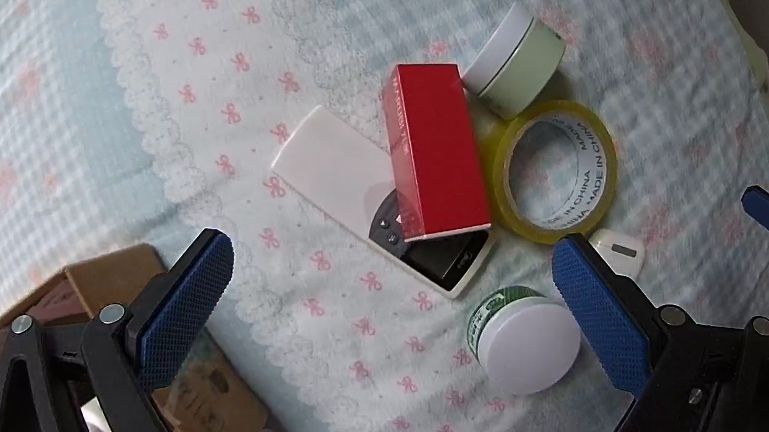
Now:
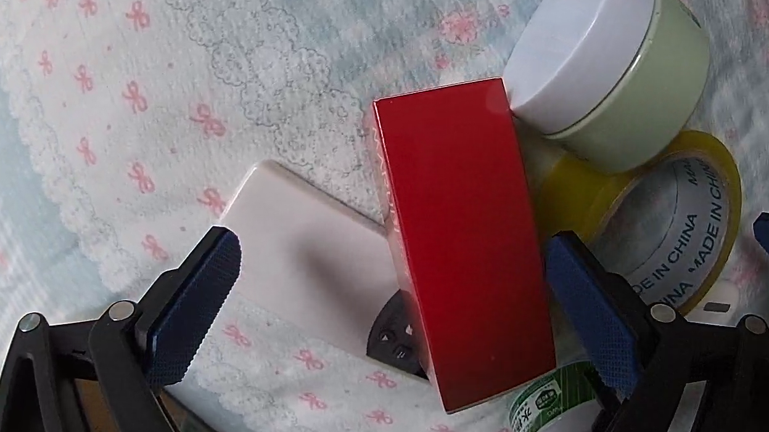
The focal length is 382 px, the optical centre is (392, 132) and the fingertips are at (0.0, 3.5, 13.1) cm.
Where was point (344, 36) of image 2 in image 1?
[376, 45]
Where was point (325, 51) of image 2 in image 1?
[366, 51]
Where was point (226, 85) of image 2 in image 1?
[305, 63]
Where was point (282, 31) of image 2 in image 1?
[342, 38]
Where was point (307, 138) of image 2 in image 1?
[349, 98]
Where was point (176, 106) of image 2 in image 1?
[269, 71]
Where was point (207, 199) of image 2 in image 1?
[277, 131]
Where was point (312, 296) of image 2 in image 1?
[335, 199]
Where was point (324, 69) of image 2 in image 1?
[364, 61]
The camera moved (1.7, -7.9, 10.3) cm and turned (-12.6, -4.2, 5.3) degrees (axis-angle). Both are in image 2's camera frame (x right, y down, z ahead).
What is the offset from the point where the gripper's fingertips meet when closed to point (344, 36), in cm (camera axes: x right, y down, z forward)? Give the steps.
Same point in image 1: (376, 45)
Lens distortion: small
Without the rotation = (376, 45) rotated by (12.6, 4.2, -5.3) degrees = (391, -49)
Parallax in y = -49 − 36 = -85 px
Pixels from centre = -49 − 132 = -181 px
Depth = (focal length × move down − pixels from centre × move ahead) / parallax = (382 × (-7.9) − (-181) × 10.3) / (-85) = (-3017.8 − (-1864.3)) / (-85) = -1153.5 / (-85) = 13.6 cm
Right of the camera = (x − centre x) × depth / focal length = (344 − 392) × 13.6 / 382 = -1.7 cm
Down from the camera = (y − centre y) × depth / focal length = (36 − 132) × 13.6 / 382 = -3.4 cm
Offset = (right, down, depth) − fingertips = (-1.7, -3.4, 13.6) − (0.0, 3.5, 13.1) = (-1.7, -6.9, 0.5) cm
Is that point where the fingertips would close? no
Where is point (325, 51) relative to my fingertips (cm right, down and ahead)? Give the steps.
Same point in image 1: (366, 51)
Lens distortion: small
Without the rotation = (366, 51) rotated by (12.6, 4.2, -5.3) degrees = (381, -40)
Parallax in y = -40 − 51 = -91 px
Pixels from centre = -40 − 132 = -172 px
Depth = (focal length × move down − pixels from centre × move ahead) / parallax = (382 × (-7.9) − (-172) × 10.3) / (-91) = (-3017.8 − (-1771.6)) / (-91) = -1246.2 / (-91) = 13.7 cm
Right of the camera = (x − centre x) × depth / focal length = (325 − 392) × 13.7 / 382 = -2.4 cm
Down from the camera = (y − centre y) × depth / focal length = (51 − 132) × 13.7 / 382 = -2.9 cm
Offset = (right, down, depth) − fingertips = (-2.4, -2.9, 13.7) − (0.0, 3.5, 13.1) = (-2.4, -6.4, 0.6) cm
Is that point where the fingertips would close? no
